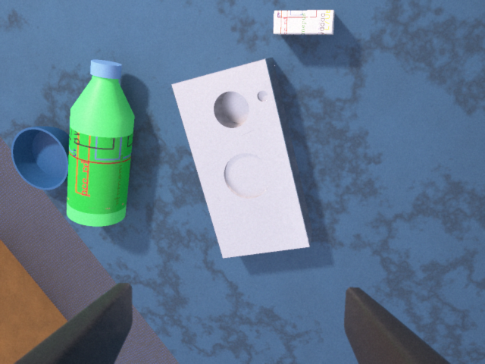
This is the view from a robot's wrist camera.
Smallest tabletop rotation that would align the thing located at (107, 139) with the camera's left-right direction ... 79°
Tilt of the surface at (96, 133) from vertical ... 69°
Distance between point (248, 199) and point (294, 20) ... 7 inches
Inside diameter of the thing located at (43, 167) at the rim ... 3 inches
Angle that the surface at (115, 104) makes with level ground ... 63°
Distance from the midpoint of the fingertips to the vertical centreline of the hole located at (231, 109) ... 3 inches
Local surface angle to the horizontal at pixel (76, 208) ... 11°
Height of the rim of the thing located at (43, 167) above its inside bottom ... 1 inch
